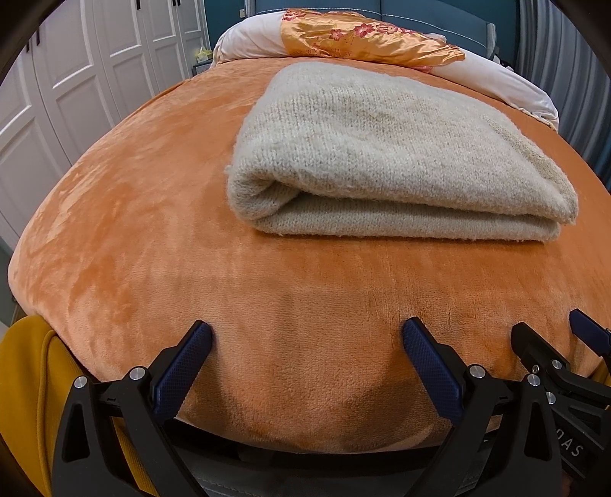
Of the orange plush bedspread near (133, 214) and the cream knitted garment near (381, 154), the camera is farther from the orange plush bedspread.
